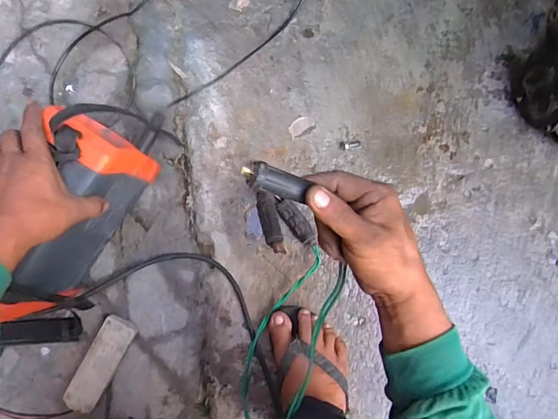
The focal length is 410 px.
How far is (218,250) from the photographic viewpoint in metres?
0.632

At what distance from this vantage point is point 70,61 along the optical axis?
0.641 metres

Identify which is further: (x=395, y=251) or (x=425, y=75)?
(x=425, y=75)

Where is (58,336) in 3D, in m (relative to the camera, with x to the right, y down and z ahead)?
(-0.331, 0.191, 0.614)

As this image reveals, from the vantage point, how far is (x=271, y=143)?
0.649 meters

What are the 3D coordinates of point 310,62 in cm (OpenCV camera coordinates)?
(5.2, -24.1, 66.9)

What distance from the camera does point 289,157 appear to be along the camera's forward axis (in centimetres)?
64.8

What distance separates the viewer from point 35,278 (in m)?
0.475

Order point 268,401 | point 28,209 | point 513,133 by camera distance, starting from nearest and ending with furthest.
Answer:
point 28,209 → point 268,401 → point 513,133

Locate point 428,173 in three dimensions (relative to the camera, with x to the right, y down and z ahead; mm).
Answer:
(243, -58, 661)

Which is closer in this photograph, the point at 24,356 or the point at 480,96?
the point at 24,356

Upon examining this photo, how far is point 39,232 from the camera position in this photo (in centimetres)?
39.9

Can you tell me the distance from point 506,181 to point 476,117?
11.6 centimetres

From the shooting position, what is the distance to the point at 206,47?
657mm

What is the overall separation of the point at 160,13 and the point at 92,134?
30.4 cm

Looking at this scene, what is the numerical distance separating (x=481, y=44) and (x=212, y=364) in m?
0.683

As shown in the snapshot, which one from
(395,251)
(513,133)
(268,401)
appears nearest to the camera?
(395,251)

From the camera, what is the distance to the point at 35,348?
2.026 ft

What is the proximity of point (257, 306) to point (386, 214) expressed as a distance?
0.351 meters

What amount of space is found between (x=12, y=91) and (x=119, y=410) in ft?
1.702

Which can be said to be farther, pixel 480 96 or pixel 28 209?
pixel 480 96

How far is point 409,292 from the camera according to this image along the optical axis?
33.1cm

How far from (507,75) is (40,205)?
71.4cm
